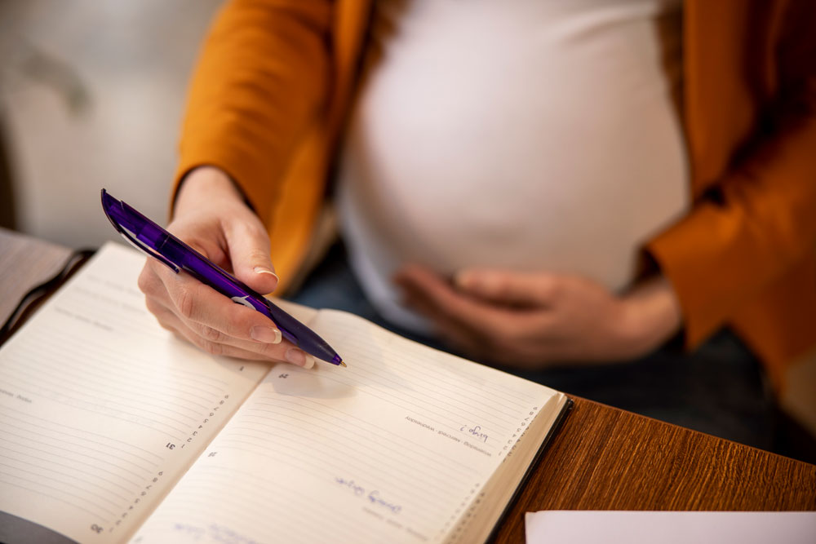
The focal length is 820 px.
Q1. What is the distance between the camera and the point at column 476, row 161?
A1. 53.3 cm or so.

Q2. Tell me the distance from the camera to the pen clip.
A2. Roughly 35.5 cm.

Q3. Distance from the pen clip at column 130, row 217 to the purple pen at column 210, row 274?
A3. Straight line: 4.3 cm.

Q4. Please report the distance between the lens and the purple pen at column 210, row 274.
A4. Depth: 37.2 cm.

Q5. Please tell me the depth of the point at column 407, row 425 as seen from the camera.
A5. It's roughly 35.3 cm from the lens.

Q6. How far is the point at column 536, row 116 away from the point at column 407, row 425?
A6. Close to 25.3 cm.

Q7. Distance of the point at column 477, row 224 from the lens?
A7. Roughly 54.4 cm.

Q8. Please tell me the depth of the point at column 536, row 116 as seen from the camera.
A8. The point at column 536, row 116 sits about 52.6 cm away.

